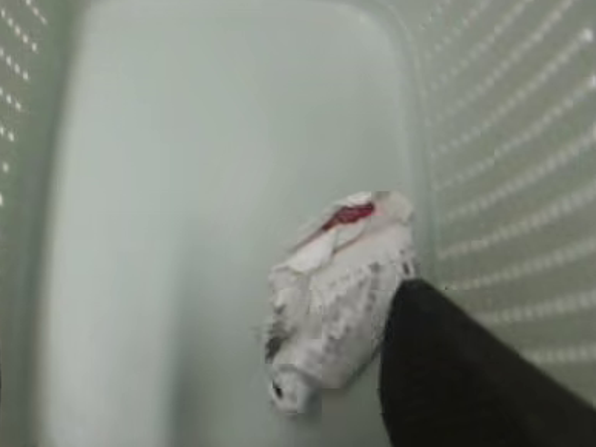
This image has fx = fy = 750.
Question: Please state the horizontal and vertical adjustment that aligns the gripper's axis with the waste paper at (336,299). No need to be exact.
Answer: 4 centimetres right, then 5 centimetres down

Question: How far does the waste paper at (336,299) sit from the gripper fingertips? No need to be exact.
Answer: approximately 10 centimetres

